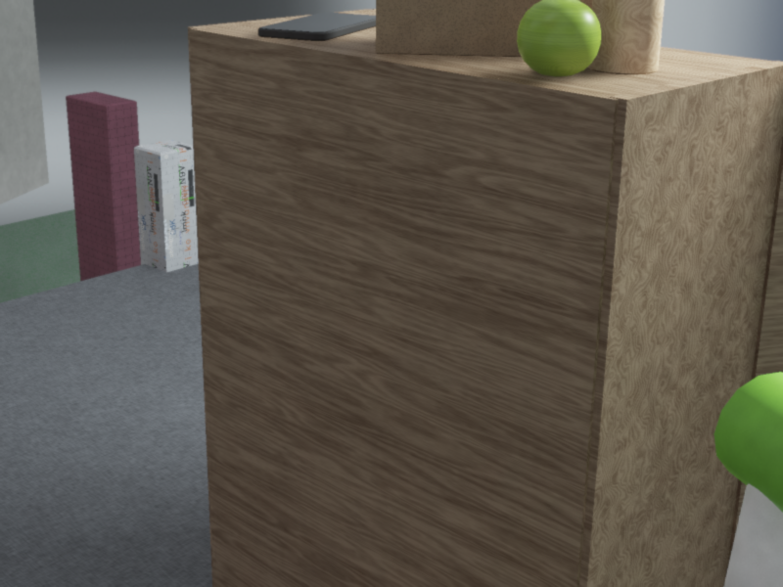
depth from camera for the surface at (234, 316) 120.2cm
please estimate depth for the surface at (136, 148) 240.6cm
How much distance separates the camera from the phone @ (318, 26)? 110.4cm
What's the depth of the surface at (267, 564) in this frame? 126.8cm
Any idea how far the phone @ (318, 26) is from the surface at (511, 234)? 32.1cm
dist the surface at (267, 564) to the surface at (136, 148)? 134.0cm
